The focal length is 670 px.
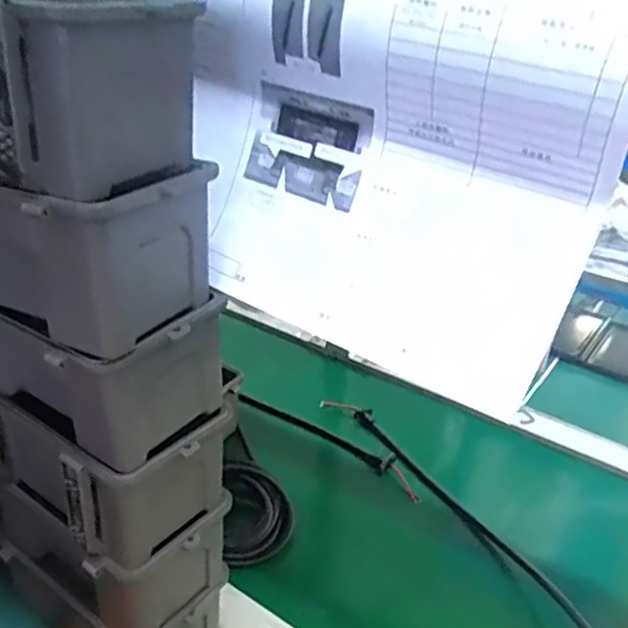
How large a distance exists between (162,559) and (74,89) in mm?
279

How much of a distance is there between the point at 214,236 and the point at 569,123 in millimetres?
202

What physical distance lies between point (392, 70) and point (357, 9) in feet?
0.10

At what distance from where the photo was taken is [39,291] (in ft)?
1.08

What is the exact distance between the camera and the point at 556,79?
0.28 metres

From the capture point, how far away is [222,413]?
41.6 centimetres

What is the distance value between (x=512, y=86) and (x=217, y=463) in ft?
0.93

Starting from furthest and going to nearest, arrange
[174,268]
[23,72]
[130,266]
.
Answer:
[174,268] → [130,266] → [23,72]

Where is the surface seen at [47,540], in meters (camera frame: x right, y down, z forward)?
(-0.194, 0.165, 0.467)

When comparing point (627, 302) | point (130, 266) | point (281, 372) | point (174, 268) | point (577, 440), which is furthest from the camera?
point (627, 302)

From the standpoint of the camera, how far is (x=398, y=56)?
32.2 cm

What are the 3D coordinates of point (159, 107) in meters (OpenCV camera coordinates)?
(-0.071, -0.094, 0.307)

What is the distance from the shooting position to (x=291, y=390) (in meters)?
0.93

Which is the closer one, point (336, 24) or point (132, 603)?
point (336, 24)

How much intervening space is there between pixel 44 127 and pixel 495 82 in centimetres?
19.2

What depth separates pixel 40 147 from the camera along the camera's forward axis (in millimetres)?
278

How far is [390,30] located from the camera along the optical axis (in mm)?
316

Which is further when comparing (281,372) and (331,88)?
(281,372)

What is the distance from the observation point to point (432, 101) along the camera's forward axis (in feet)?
1.06

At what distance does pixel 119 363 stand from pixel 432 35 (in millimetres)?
207

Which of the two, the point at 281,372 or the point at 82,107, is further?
the point at 281,372

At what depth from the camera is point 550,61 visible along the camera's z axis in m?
0.28

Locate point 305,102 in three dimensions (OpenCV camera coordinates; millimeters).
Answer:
(-6, -114, 371)
